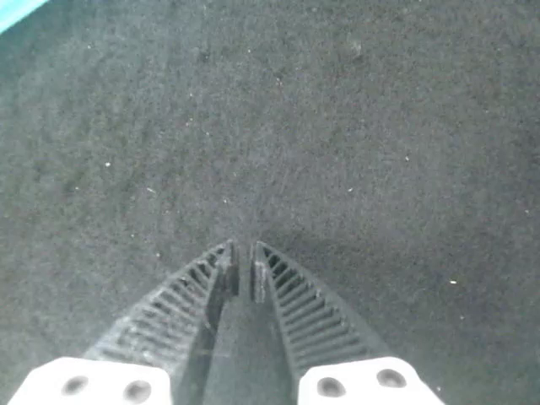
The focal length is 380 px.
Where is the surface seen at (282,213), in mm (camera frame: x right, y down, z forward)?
(6, 6, 139)

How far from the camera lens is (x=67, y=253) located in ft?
0.46

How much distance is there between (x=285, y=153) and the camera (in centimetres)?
14.0

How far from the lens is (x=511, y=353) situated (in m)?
0.13

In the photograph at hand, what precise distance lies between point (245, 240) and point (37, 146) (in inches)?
3.37

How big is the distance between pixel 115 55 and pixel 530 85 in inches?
6.05

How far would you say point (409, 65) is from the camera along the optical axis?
14.1 centimetres

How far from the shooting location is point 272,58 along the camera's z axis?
0.469 feet

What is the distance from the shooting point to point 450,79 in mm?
140

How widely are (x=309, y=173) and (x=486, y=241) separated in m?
0.07

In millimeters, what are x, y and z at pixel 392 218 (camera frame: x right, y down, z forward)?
(46, 8, 137)

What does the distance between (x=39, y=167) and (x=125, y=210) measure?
0.120 ft

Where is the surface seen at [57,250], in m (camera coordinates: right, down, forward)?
(-0.076, 0.019, 0.141)

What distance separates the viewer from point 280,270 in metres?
0.12

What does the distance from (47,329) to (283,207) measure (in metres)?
0.10

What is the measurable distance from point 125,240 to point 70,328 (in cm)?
3.7

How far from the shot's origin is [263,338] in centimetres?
13.8

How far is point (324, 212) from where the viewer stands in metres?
0.14
